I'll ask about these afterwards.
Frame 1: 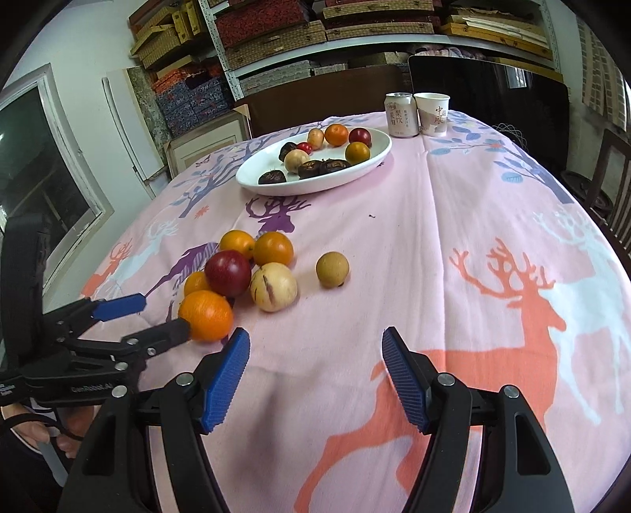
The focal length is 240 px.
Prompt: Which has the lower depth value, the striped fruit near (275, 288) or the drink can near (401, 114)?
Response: striped fruit

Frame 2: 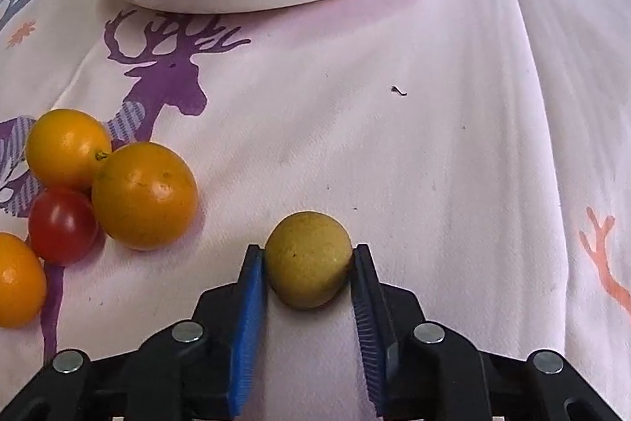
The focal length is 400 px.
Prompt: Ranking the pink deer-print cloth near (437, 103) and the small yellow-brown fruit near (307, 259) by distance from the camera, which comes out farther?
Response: pink deer-print cloth

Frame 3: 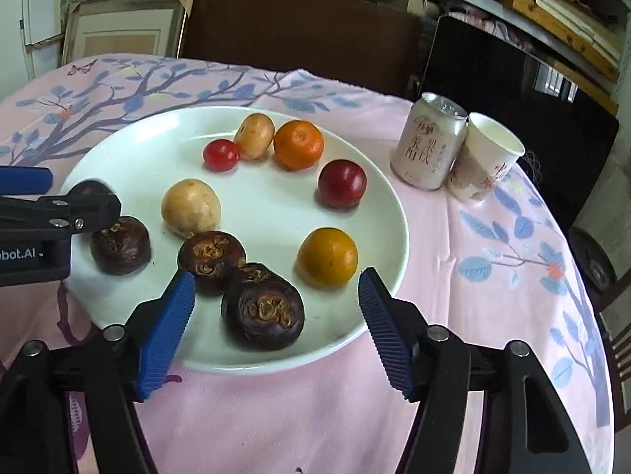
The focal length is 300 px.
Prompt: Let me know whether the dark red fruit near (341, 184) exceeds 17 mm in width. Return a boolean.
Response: true

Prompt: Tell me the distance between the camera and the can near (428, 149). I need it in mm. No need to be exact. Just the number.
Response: 270

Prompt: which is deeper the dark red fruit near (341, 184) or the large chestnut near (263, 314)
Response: dark red fruit

